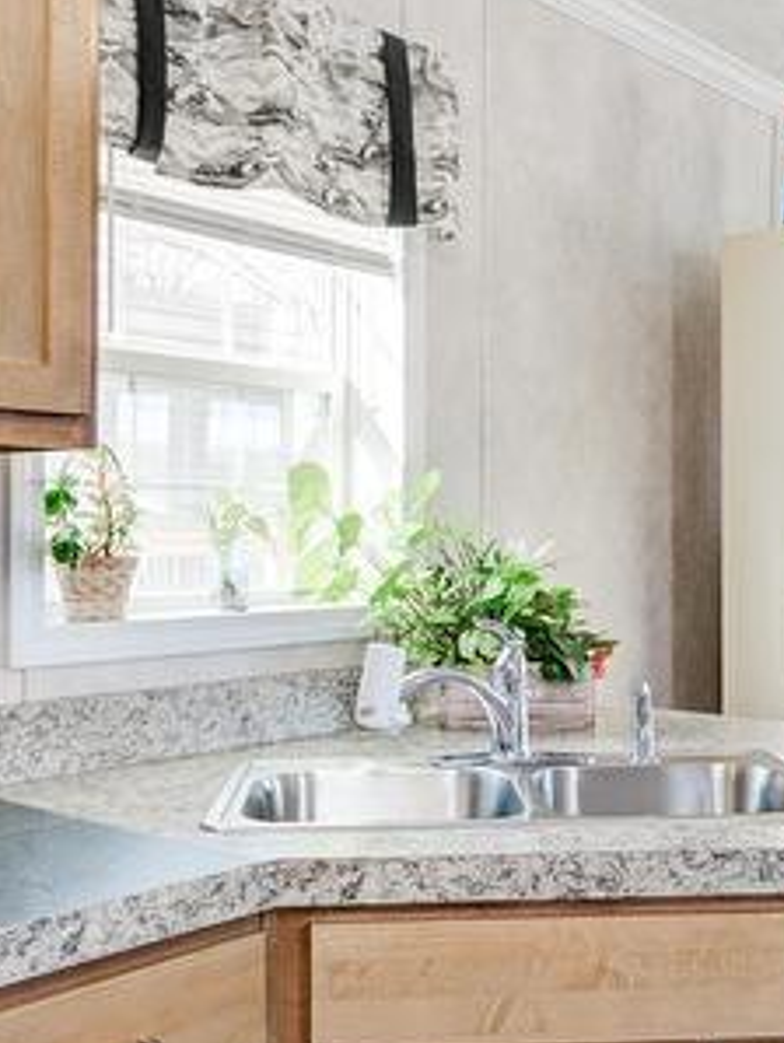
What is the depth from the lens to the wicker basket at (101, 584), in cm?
201.2
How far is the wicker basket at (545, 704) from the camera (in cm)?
236.3
